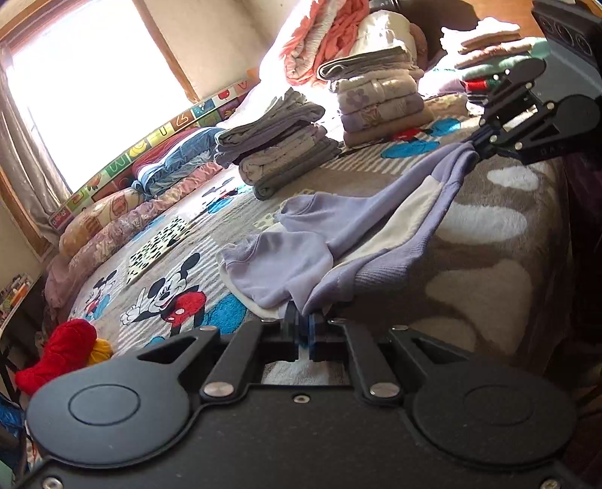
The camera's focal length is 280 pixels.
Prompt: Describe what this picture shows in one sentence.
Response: Robotic grippers are handling a piece of clothing on a bed with a cartoon-print blanket, with stacks of folded laundry behind it and a bright window to the left.

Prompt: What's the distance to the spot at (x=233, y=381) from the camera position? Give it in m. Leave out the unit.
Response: 0.063

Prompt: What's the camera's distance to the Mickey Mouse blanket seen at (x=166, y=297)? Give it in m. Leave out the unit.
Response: 0.488

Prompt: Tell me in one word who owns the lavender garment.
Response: Unknown

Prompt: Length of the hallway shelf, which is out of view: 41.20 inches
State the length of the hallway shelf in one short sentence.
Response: The hallway shelf is 41.20 inches long.

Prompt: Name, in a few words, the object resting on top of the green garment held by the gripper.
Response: The held garment is lavender, with nothing on it.

